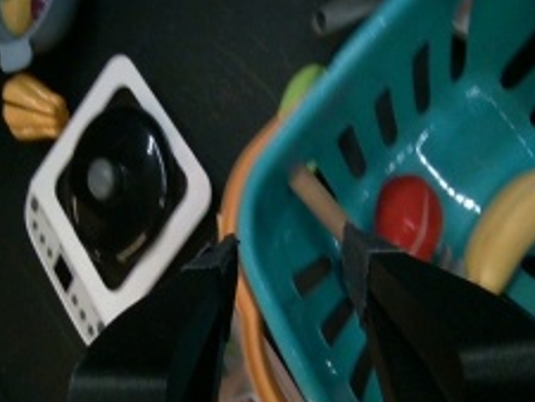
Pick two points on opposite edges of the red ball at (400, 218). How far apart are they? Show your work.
Real size ≈ 4.4 cm
Edges: (376, 218), (441, 218)
Size in the image = 441 - 376 = 65 px
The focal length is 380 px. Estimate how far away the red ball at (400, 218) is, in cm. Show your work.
Distance from the camera = focal length · real size / size in the image = 380 · 4.4 / 65 = 25.7 cm
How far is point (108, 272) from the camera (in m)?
0.352
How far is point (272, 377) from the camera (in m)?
0.202
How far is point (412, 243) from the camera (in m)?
0.261
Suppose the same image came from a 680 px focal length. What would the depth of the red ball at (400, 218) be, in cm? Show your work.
Distance from the camera = focal length · real size / size in the image = 680 · 4.4 / 65 = 46.0 cm
